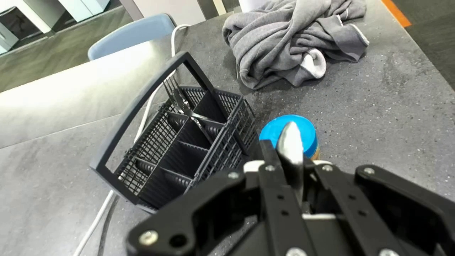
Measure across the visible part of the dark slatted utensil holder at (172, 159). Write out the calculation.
Real size ≈ 22.5 cm
Edge pixels: (131, 201), (222, 90)
Size in the image = √((222 - 131)² + (201 - 90)²) = 144 px
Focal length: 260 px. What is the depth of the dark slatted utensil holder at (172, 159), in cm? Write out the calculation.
Depth = focal length × real size / size in the image = 260 × 22.5 / 144 = 40.6 cm
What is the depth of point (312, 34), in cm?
52.3
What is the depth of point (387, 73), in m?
0.489
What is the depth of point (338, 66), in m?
0.542
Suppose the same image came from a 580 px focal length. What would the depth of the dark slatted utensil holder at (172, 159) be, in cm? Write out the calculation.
Depth = focal length × real size / size in the image = 580 × 22.5 / 144 = 90.6 cm
